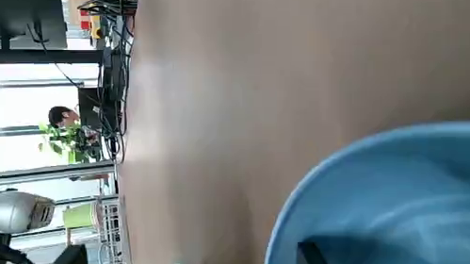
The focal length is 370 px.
Q: In your own frame, how far and which ways do you need to move to touch the blue plate near 422,197? Give it in cm. Roughly is fine. Don't use digits.
A: Right by seven centimetres; up by four centimetres; back by four centimetres
